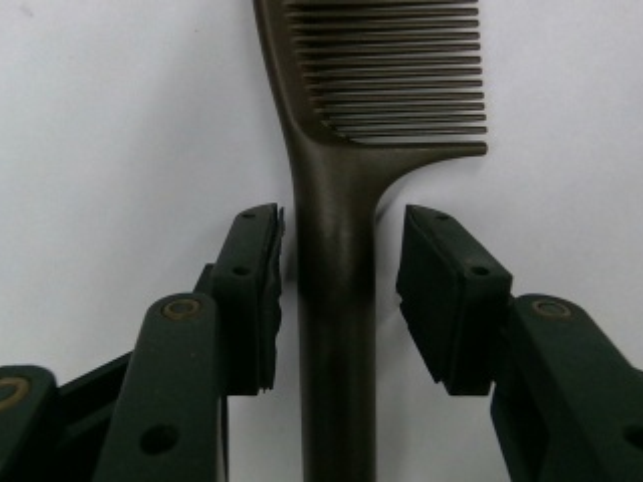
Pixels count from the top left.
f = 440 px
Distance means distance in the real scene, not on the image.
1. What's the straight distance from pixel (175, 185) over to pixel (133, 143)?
0.6 inches
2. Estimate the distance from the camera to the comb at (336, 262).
3.6 inches
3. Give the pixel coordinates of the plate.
no plate visible
